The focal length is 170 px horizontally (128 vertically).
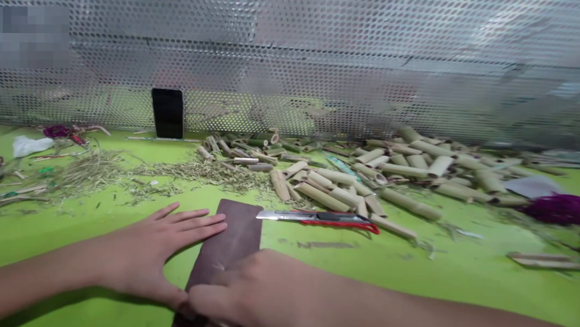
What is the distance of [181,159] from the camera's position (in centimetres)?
34.4

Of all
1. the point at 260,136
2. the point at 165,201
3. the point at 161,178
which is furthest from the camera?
the point at 260,136

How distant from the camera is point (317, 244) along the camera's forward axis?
293mm

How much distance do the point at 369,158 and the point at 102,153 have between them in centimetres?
64.2

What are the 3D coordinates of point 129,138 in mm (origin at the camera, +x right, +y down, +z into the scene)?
(-404, -90, 338)

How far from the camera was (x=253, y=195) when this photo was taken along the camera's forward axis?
12.90 inches

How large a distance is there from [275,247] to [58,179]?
0.404m

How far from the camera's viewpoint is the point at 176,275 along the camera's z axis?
0.554 feet

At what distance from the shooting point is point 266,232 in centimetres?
27.3

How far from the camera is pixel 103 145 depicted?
11.24 inches

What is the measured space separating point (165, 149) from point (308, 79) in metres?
0.448

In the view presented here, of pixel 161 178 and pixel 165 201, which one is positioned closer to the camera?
pixel 165 201

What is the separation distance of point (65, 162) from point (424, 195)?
29.58 inches

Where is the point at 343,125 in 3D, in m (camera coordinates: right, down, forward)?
(0.151, -0.161, 0.662)

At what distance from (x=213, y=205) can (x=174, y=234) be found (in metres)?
0.100

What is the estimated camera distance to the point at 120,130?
0.358m

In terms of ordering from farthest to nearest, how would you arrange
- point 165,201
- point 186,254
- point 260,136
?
point 260,136, point 165,201, point 186,254

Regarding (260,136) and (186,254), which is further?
(260,136)

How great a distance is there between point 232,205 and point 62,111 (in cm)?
89.6

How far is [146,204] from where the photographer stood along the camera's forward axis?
22.2cm

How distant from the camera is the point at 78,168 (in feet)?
0.670

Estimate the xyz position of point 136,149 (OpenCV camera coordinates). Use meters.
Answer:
(-0.358, -0.048, 0.319)

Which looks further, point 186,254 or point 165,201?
point 165,201
